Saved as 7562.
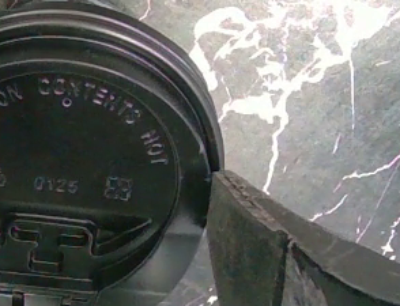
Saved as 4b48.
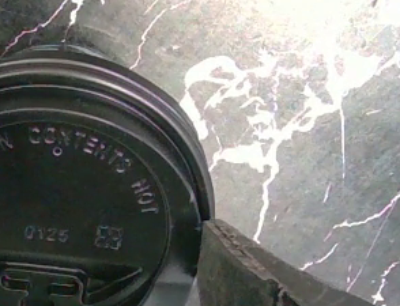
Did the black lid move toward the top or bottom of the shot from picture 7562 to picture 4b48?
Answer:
Bottom.
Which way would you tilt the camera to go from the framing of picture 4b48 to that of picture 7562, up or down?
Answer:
Down.
